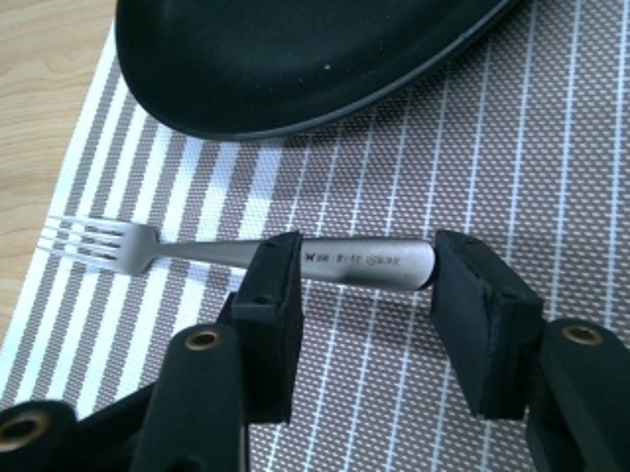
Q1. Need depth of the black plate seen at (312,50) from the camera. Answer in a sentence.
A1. The black plate seen at (312,50) is at a depth of 16.9 centimetres.

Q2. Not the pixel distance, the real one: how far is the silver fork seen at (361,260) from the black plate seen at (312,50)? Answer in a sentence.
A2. The Euclidean distance from the silver fork seen at (361,260) to the black plate seen at (312,50) measures 10.4 centimetres.

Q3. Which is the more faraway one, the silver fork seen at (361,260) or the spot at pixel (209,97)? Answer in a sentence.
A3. Between the silver fork seen at (361,260) and the spot at pixel (209,97), the more distant from the lens is the spot at pixel (209,97).

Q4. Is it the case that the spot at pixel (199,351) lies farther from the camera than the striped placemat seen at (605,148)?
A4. No.

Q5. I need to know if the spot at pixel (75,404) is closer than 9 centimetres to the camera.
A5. No.

